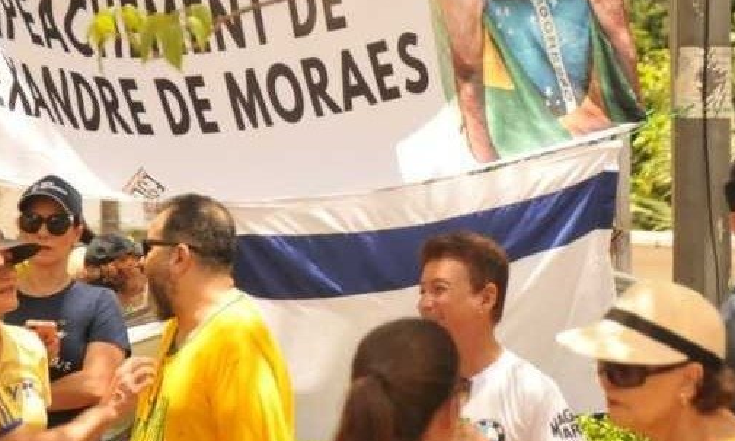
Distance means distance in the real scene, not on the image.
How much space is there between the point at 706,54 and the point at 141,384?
15.1 feet

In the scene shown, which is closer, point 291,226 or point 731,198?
point 731,198

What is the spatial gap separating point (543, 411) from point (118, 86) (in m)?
4.83

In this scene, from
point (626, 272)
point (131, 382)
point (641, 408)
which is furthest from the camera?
point (626, 272)

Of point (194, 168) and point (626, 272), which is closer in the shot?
point (194, 168)

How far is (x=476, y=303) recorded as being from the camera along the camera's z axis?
1406 cm

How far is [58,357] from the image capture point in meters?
18.1

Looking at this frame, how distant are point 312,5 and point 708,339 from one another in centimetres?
796

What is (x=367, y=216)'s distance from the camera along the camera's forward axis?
19614mm

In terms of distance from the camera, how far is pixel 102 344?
18.1 meters

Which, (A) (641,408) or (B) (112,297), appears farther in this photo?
(B) (112,297)

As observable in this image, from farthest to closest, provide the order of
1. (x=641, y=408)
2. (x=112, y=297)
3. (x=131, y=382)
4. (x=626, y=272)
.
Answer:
(x=626, y=272)
(x=112, y=297)
(x=131, y=382)
(x=641, y=408)

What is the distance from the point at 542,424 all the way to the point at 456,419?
275cm

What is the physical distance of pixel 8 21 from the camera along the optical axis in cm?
1887

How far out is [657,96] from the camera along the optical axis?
148 ft

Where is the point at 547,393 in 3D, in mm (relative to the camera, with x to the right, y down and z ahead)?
(445, 427, 14189)

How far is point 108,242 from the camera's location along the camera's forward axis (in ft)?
65.8

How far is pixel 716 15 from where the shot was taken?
18.8m

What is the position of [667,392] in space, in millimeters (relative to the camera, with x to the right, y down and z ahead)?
(577, 331, 11080)

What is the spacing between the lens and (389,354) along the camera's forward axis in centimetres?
1092

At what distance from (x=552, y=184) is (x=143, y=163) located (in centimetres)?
142

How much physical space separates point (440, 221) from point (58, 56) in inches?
62.5

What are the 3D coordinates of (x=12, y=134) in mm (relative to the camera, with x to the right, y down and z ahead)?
(-1150, -278, 18574)
